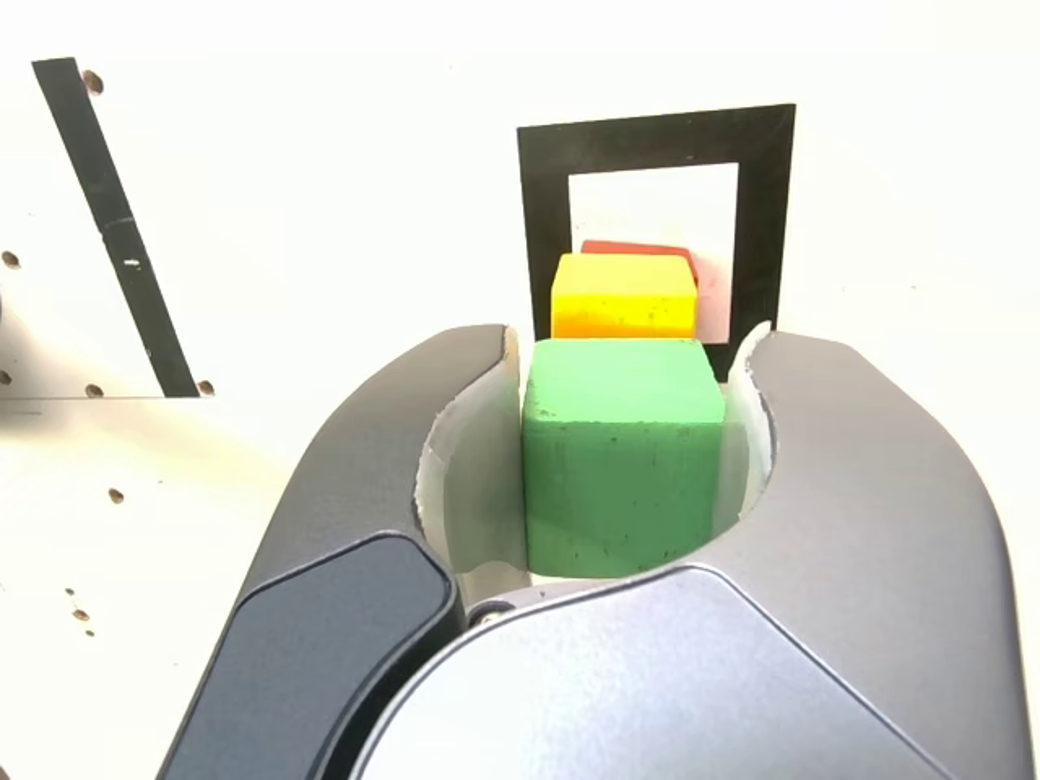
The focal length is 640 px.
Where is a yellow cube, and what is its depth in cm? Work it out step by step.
Position in the image: (608, 296)
Edges: (551, 295), (696, 295)
Size in the image = 696 - 551 = 145 px
Real size: about 3.9 cm
Distance from the camera = focal length * real size / size in the image = 640 * 3.9 / 145 = 17.2 cm
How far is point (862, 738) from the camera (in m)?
0.048
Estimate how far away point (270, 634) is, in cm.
6.4
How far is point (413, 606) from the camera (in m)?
0.065
